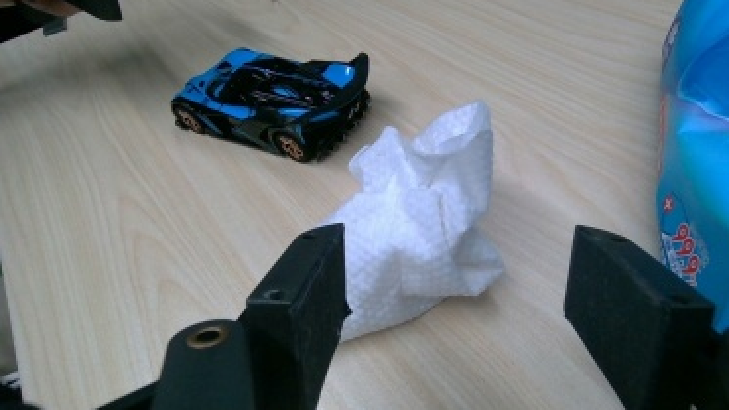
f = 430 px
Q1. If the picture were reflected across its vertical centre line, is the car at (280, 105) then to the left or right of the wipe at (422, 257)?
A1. Right

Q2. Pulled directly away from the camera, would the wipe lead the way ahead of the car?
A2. No

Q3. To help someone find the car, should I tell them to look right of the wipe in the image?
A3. No

